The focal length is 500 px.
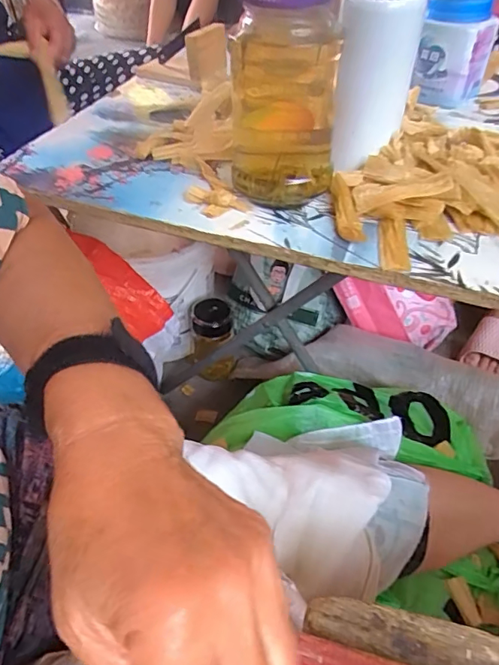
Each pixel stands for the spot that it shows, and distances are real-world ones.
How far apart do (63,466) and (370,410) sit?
564mm

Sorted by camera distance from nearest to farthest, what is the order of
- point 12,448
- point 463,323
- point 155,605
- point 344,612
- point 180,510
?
point 155,605 → point 180,510 → point 344,612 → point 12,448 → point 463,323

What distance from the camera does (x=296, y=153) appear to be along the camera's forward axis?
0.48 metres

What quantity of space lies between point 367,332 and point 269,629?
72.7 cm

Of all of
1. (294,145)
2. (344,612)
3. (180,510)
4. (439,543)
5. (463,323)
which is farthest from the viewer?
(463,323)

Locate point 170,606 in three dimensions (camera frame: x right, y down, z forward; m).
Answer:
(-0.024, 0.085, 0.153)

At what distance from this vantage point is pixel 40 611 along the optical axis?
36.3cm

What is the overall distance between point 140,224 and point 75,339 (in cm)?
25.0

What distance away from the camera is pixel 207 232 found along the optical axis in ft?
1.49

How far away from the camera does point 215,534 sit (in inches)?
7.06

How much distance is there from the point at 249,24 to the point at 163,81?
38.2 cm

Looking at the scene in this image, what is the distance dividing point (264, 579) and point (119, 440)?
0.258 feet

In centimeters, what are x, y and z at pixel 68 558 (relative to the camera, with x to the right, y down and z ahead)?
(-6.4, 7.9, 17.3)

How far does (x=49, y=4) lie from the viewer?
2.396 ft

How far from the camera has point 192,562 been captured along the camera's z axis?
0.539 ft

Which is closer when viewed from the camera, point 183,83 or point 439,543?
point 439,543

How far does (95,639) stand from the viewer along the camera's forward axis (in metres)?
0.17

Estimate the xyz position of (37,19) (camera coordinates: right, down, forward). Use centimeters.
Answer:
(-31.1, -45.8, 73.0)

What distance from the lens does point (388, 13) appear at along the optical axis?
43.5 cm

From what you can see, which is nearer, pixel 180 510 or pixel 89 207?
pixel 180 510

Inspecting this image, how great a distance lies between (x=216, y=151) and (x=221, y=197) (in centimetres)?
8.6

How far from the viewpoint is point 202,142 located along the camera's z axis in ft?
1.76

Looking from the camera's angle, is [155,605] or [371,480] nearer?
[155,605]
